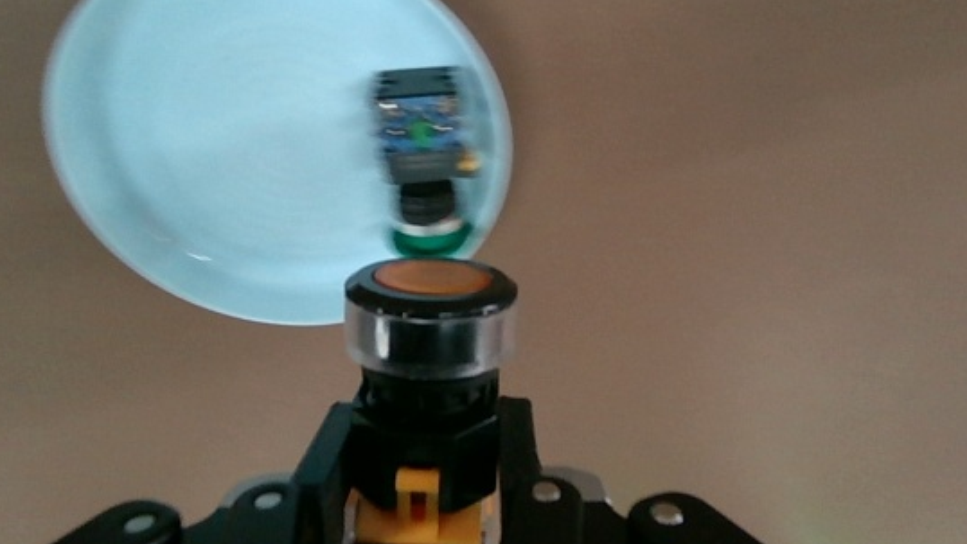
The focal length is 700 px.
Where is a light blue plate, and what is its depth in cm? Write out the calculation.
Pixel: (209, 122)
Endpoints: (83, 219), (461, 25)
Size in the image = √((461 − 83)² + (219 − 25)²) = 425 px
True size ≈ 18.3 cm
Depth = focal length × true size / size in the image = 700 × 18.3 / 425 = 30.1 cm
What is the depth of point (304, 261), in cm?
34.1
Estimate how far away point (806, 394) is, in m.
0.415
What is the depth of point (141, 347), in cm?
36.6
